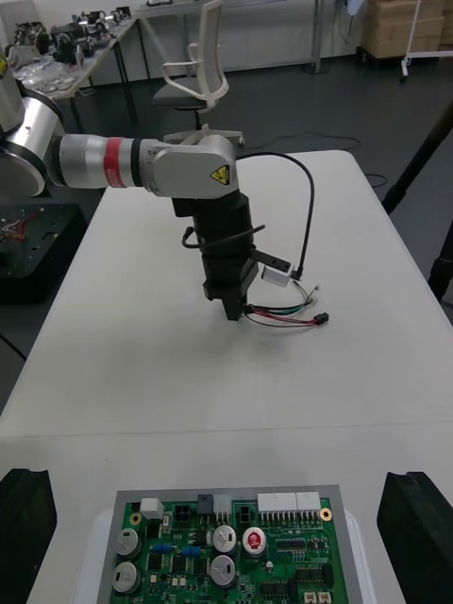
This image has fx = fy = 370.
The nearer to the camera, of the point at column 88, row 63 and the board at column 227, row 552, is the board at column 227, row 552.
The camera is separated from the point at column 116, row 94 by 443.2 centimeters.
From the viewpoint of this photo, the point at column 31, row 333 is 171.6 centimeters away.
A string stretched from the point at column 109, row 260 to the board at column 227, row 552 would measure 67.1 centimeters.
The point at column 318, row 427 appears at a camera distance of 49.7 centimeters.
Of the point at column 297, row 484 and the point at column 391, row 299, the camera is farther from the point at column 391, row 299.
Measured from the camera, the point at column 109, row 260 is 82.8 centimeters away.
